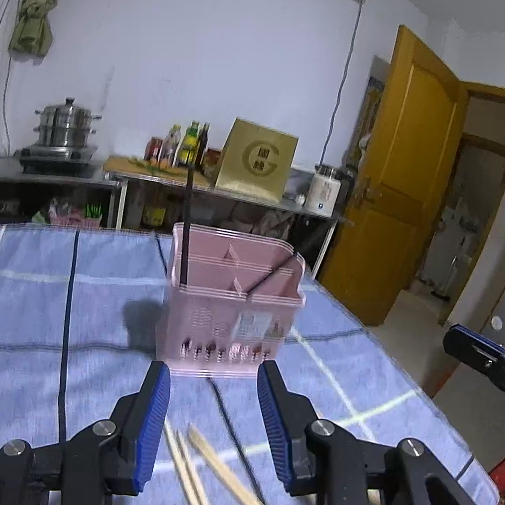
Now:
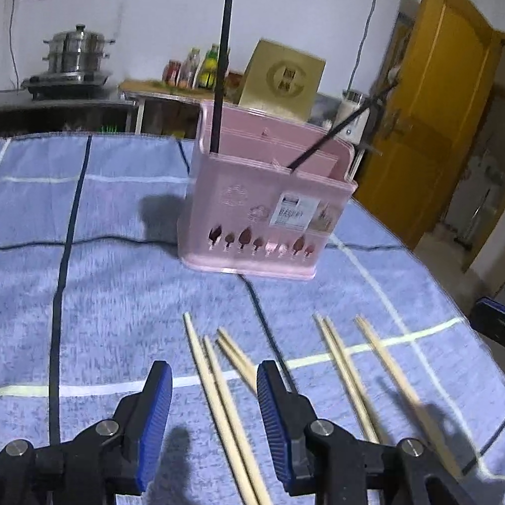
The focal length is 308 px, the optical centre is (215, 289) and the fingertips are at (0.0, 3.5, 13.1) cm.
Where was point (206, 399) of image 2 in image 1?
[179, 480]
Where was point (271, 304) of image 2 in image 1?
[233, 402]
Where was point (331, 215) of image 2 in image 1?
[283, 325]
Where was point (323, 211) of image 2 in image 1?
[276, 323]
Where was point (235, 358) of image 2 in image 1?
[202, 448]
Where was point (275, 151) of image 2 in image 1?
[236, 274]
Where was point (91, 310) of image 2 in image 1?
[89, 411]
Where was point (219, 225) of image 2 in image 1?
[189, 339]
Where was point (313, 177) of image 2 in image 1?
[266, 299]
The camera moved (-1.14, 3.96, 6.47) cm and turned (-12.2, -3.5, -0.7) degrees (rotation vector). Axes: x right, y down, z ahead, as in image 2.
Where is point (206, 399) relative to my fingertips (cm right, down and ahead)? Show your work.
In image 1: (179, 480)
Lens distortion: too large to triangulate
Depth by eye: about 19.1 cm
Right of the camera: about -0.6 cm
Down from the camera: about 7.1 cm
From the fingertips = (right, down, depth) - fingertips = (-0.6, 7.1, 19.1) - (0.0, 3.5, 13.1) = (-0.6, 3.6, 6.0) cm
Between the fingers? no
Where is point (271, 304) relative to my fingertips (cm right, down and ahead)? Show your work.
In image 1: (233, 402)
Lens distortion: too large to triangulate
Depth by eye: about 27.0 cm
Right of the camera = (x - centre x) * depth / focal length = (271 - 215) * 27.0 / 308 = 4.9 cm
Down from the camera = (y - centre y) * depth / focal length = (304 - 289) * 27.0 / 308 = 1.3 cm
From the fingertips = (right, down, depth) - fingertips = (4.9, 1.3, 27.0) - (0.0, 3.5, 13.1) = (4.9, -2.2, 13.9) cm
Between the fingers? no
